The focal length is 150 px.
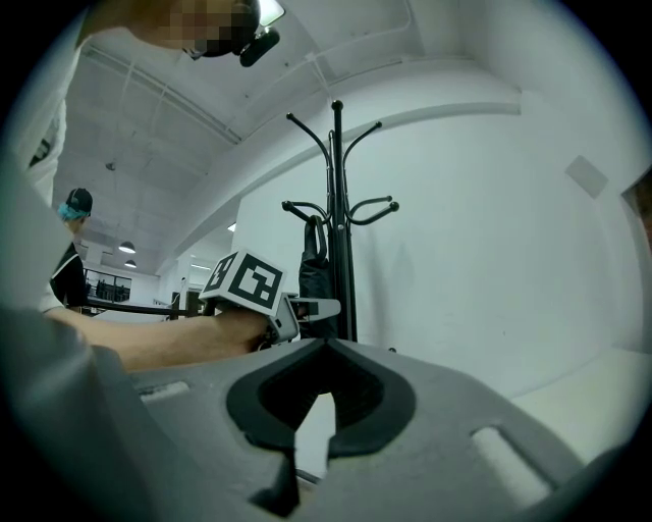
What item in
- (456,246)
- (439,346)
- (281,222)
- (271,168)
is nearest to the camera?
(439,346)

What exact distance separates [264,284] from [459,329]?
616mm

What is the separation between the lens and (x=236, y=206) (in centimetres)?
150.7

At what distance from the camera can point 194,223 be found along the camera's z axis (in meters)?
1.996

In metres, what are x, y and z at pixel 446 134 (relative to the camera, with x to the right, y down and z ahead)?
(0.643, -0.668, 0.561)

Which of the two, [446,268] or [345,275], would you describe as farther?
[446,268]

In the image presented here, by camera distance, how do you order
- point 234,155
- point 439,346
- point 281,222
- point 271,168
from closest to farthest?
1. point 439,346
2. point 281,222
3. point 271,168
4. point 234,155

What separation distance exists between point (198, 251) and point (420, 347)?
516.8 cm

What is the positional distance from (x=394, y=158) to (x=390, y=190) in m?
0.210

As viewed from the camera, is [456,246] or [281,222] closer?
[456,246]

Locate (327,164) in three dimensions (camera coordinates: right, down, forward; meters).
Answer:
(0.002, -0.271, 0.404)

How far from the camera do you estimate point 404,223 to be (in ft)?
1.934

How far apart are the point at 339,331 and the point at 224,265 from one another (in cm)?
23.2

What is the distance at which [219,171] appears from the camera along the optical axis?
6.560ft

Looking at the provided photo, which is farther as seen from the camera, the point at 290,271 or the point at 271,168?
the point at 271,168

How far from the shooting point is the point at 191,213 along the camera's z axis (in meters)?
2.303

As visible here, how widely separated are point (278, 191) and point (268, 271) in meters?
1.084

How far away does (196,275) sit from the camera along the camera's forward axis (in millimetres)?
3509

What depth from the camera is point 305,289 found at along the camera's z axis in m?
0.275

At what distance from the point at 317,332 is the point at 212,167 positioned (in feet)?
12.140

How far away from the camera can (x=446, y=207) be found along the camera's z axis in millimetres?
516

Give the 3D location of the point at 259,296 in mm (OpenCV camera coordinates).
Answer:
(-71, 39, 151)

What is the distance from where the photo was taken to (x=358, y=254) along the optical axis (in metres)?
0.657
